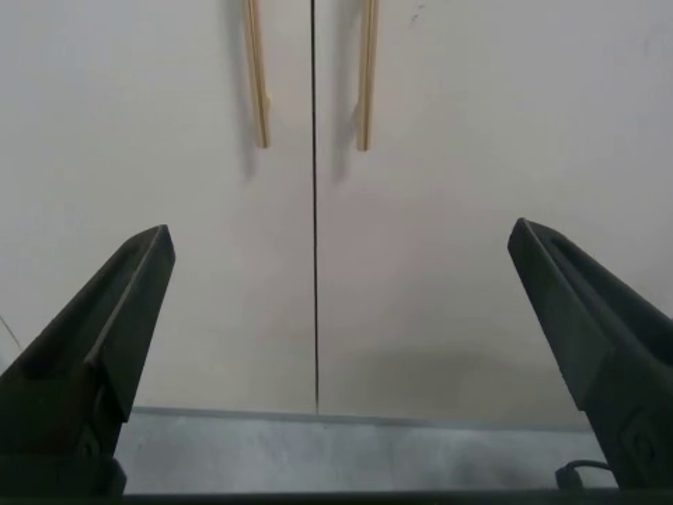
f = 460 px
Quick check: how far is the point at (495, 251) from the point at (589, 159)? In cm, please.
Approximately 12.1 centimetres.
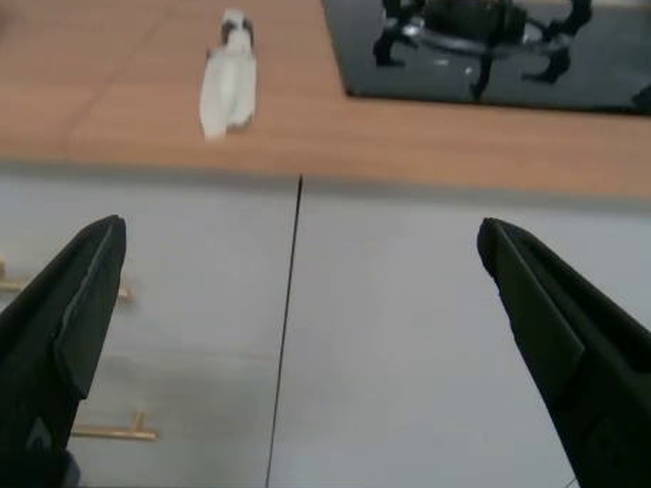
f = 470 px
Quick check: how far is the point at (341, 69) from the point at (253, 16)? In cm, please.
Approximately 20.3 centimetres.
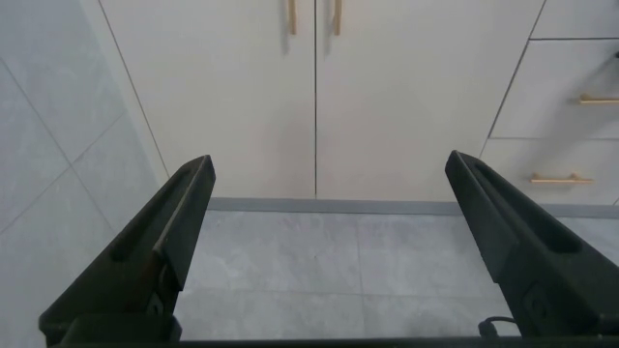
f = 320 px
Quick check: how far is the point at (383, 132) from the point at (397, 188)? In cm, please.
Approximately 19.4 centimetres.
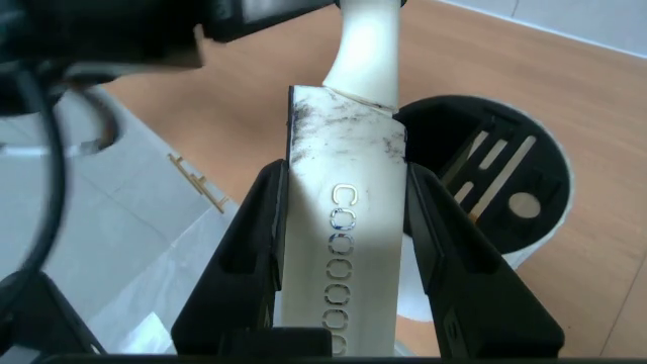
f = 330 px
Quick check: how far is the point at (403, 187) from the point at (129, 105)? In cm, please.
Approximately 74.5 centimetres.
